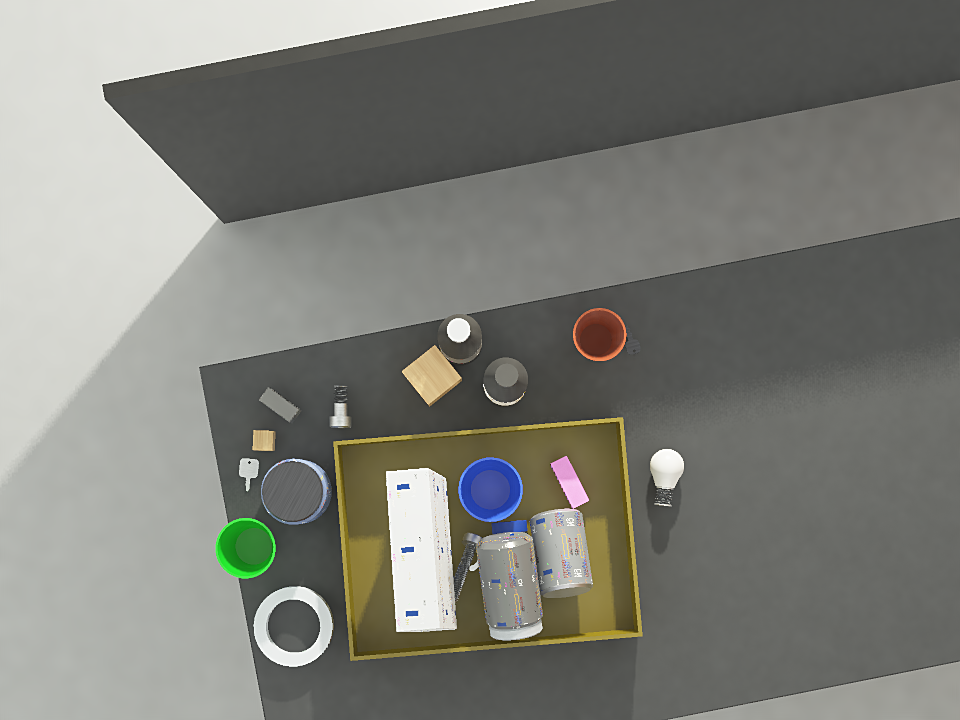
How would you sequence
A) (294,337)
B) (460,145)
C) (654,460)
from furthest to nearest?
(294,337)
(460,145)
(654,460)

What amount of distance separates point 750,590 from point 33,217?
1.553 m

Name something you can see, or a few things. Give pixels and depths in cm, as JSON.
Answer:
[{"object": "cup", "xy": [490, 489], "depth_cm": 257.8}]

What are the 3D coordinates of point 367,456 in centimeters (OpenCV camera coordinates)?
(-15.9, 13.6, 258.6)

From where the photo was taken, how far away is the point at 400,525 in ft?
7.783

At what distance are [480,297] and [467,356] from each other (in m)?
0.898

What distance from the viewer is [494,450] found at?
2586 mm

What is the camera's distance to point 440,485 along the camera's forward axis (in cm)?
247.2

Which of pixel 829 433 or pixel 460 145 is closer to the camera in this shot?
pixel 829 433

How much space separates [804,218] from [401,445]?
111.5 centimetres

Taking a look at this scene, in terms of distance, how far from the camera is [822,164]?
3367 mm

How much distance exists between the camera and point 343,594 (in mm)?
2575

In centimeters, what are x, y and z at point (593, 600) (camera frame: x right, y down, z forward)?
(15.9, 33.8, 257.0)

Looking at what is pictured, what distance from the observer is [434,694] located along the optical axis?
256.4cm

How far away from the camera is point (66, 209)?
11.036 ft

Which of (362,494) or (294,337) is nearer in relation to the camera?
(362,494)

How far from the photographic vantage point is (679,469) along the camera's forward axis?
8.351ft

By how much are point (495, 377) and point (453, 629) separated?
16.28 inches
